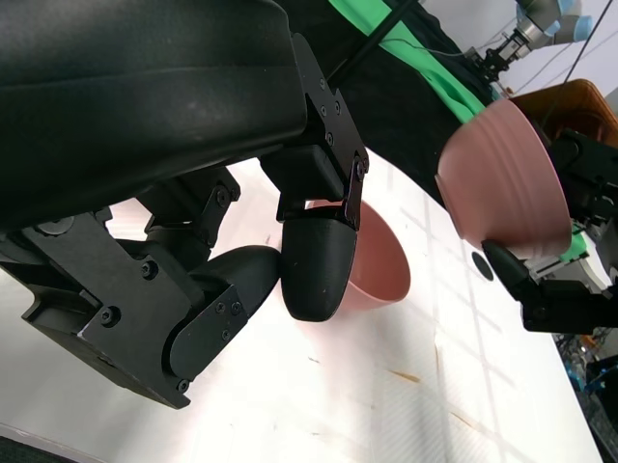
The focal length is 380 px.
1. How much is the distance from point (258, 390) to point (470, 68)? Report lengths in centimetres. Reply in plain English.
roughly 123.3 cm
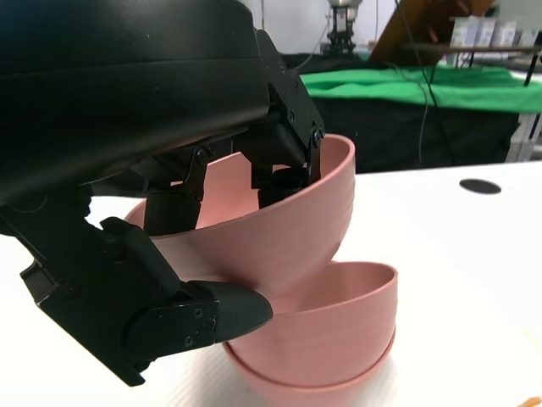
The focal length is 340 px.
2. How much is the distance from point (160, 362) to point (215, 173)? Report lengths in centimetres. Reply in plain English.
roughly 15.3 cm
